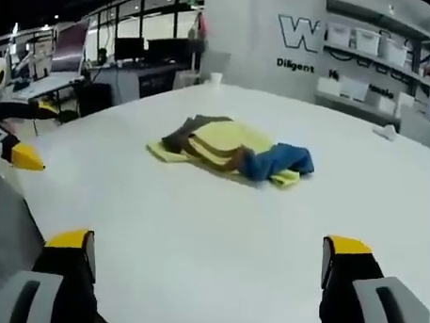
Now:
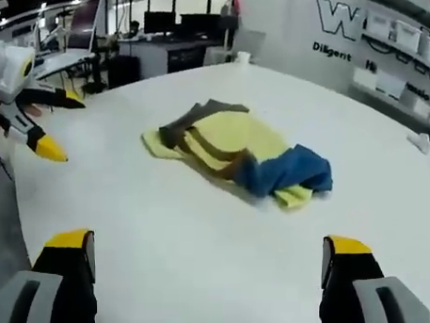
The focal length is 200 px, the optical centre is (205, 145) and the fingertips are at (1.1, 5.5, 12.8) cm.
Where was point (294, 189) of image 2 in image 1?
[285, 173]
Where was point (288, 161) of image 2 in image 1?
[276, 152]
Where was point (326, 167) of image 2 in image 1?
[306, 153]
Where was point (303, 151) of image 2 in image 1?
[285, 145]
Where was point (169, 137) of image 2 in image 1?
[175, 145]
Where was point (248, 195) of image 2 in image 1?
[249, 180]
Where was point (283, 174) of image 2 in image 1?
[274, 162]
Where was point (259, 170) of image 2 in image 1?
[257, 160]
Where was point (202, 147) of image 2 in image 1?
[206, 149]
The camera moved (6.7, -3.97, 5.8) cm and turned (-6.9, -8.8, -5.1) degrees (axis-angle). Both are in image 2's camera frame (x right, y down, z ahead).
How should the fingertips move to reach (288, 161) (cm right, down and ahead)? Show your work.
Same point in image 1: (276, 152)
Lens distortion: small
Corrected for the turn = (276, 152) rotated by (6.9, 8.8, 5.1) degrees = (313, 136)
Parallax in x = 313 - 288 = 25 px
Pixels from centre = 313 - 205 = 108 px
Depth = (focal length * move right - pixels from centre * move ahead) / parallax = (200 * 6.7 - 108 * 5.8) / 25 = (1340 - 626.4) / 25 = 713.6 / 25 = 28.5 cm
Right of the camera ≈ 12.7 cm
Down from the camera ≈ 2.5 cm
Offset = (right, down, depth) - fingertips = (12.7, 2.5, 28.5) - (1.1, 5.5, 12.8) = (11.6, -3.0, 15.7) cm
Would closing now pinch that exact spot? no
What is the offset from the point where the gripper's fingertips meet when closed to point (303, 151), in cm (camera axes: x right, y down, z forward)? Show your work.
Same point in image 1: (285, 145)
Lens distortion: too large to triangulate
Depth ≈ 32.4 cm
Right of the camera ≈ 17.4 cm
Down from the camera ≈ 1.0 cm
Offset = (right, down, depth) - fingertips = (17.4, 1.0, 32.4) - (1.1, 5.5, 12.8) = (16.3, -4.5, 19.6) cm
Would closing now pinch that exact spot? no
